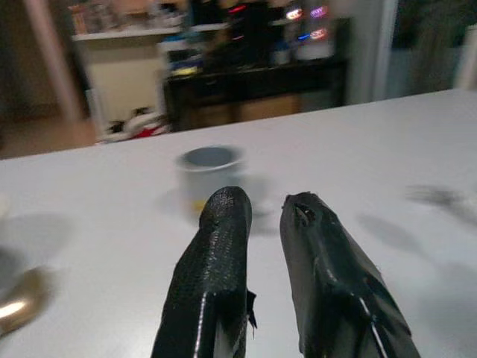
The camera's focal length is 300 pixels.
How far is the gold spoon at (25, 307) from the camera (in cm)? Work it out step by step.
Actual size: about 3.1 cm
Edge pixels: (8, 294), (36, 316)
Size in pixels = sqrt((36 - 8)^2 + (316 - 294)^2) = 36 px
Distance from the camera = focal length * actual size / size in pixels = 300 * 3.1 / 36 = 25.8 cm
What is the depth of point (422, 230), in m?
0.35
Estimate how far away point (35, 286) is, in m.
0.29
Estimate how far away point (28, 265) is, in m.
0.34
